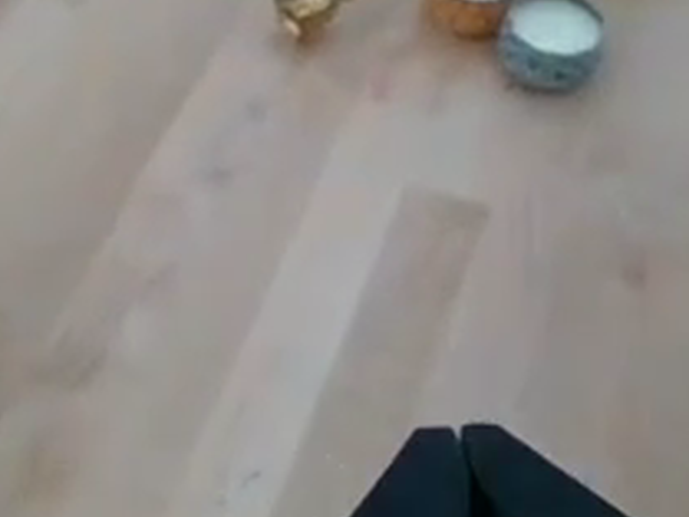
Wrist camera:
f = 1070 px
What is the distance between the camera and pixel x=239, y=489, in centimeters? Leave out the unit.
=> 49.7
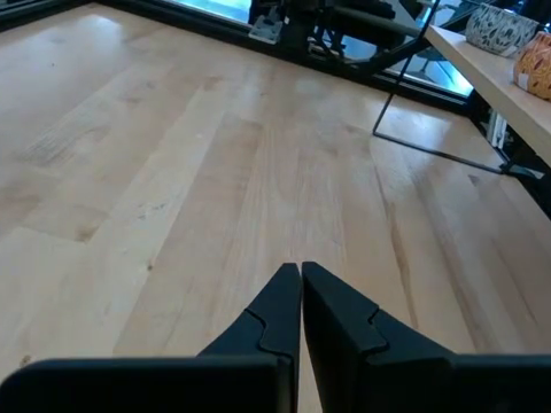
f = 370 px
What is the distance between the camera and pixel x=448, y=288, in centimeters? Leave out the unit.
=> 31.9
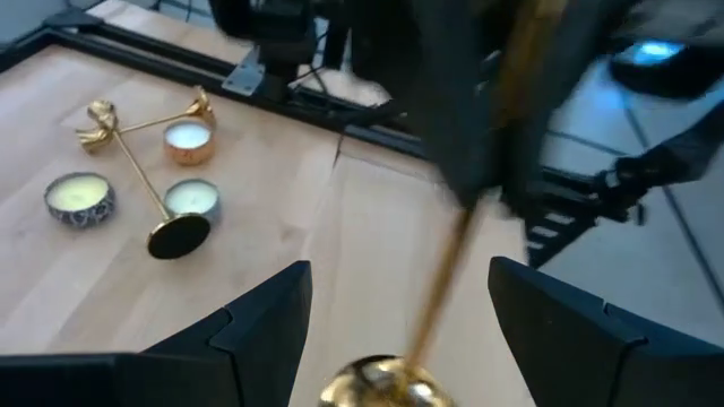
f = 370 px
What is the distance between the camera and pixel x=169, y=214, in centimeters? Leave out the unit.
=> 40.7
